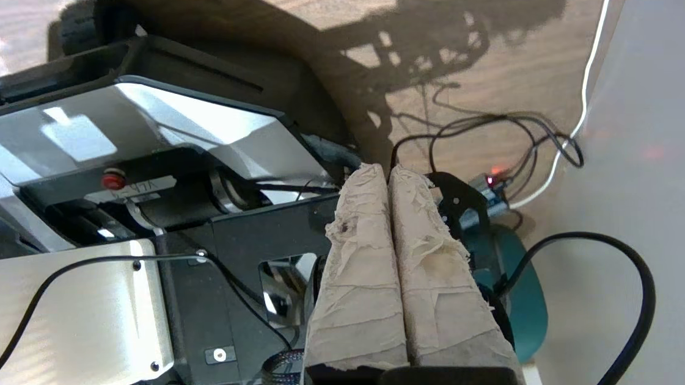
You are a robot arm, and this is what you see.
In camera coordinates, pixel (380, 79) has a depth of 27.4 inches.
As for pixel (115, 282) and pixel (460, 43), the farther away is pixel (460, 43).
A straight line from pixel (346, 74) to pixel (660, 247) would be 23.2 inches long.
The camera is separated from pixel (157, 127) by 17.1 inches.
